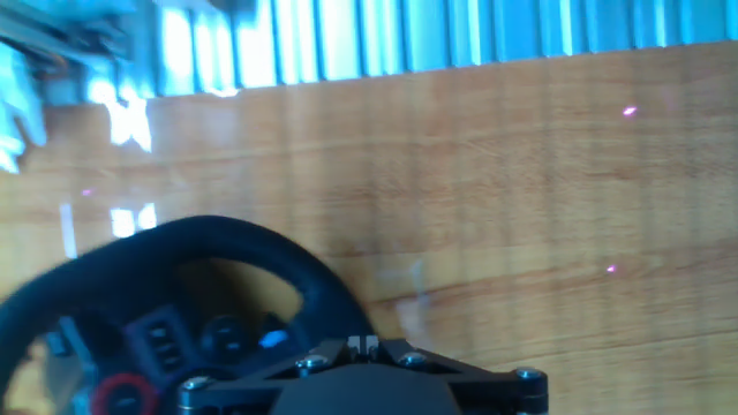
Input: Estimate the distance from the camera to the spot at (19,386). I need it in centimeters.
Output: 52.4
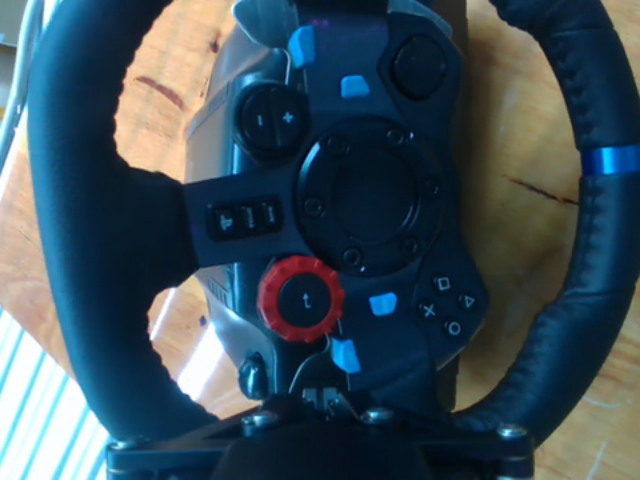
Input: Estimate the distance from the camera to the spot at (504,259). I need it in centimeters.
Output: 39.0
